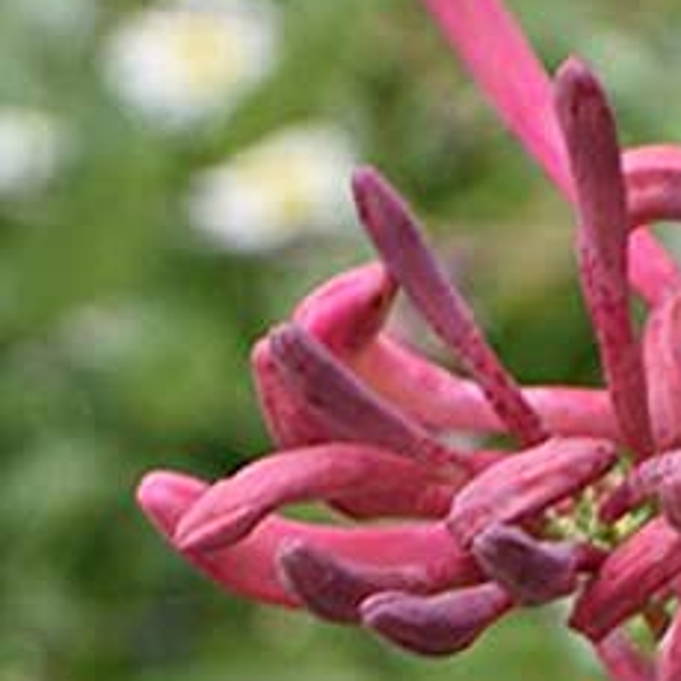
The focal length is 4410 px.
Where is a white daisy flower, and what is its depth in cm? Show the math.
Position in the image: (193, 54)
Opposite edges: (111, 90), (276, 16)
Size in pixels = √((276 − 111)² + (90 − 16)²) = 181 px
Actual size ≈ 2.2 cm
Depth = focal length × actual size ÷ size in pixels = 4410 × 2.2 ÷ 181 = 53.6 cm
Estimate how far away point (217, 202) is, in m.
0.510
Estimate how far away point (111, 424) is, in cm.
51.6
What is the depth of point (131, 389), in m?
0.500
